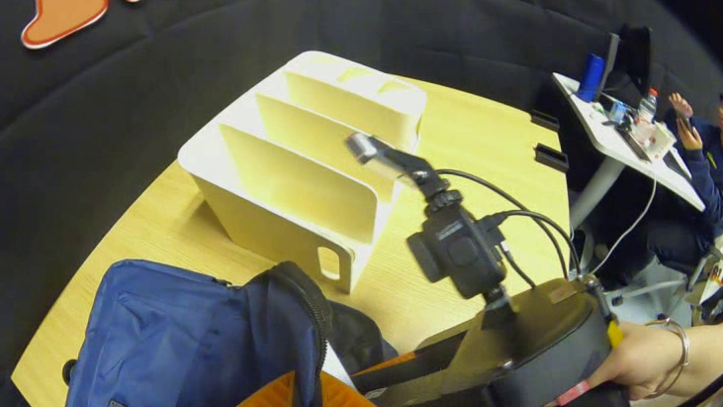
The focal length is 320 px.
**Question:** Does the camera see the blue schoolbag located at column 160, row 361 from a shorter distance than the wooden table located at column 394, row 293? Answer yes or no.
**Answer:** Yes.

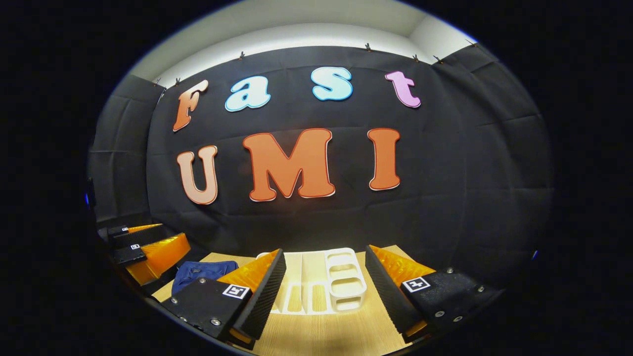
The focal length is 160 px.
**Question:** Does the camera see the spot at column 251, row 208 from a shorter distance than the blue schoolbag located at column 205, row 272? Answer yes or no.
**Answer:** No.

